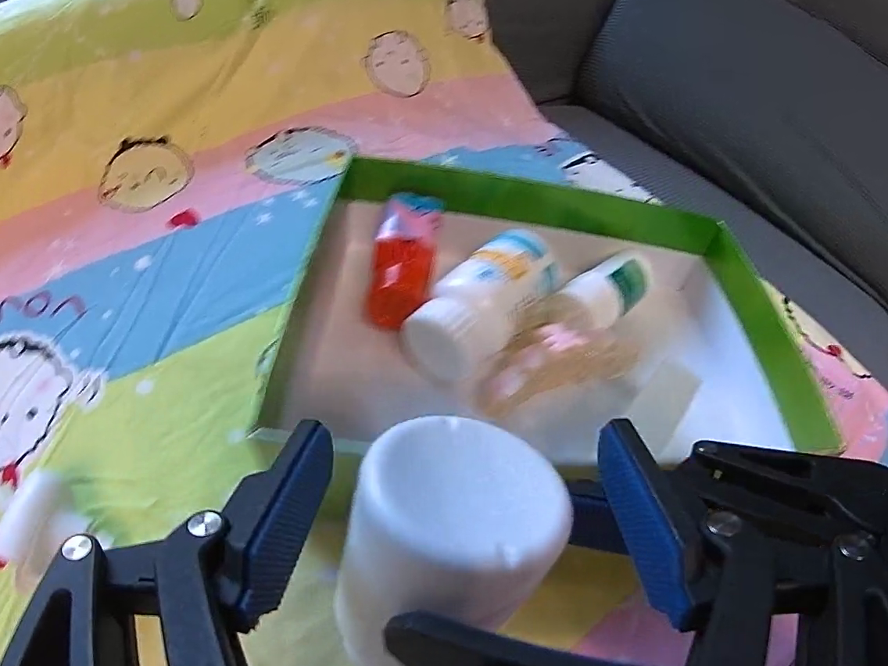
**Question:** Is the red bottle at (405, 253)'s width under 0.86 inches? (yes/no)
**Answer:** no

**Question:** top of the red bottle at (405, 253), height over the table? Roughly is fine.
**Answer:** about 2 inches

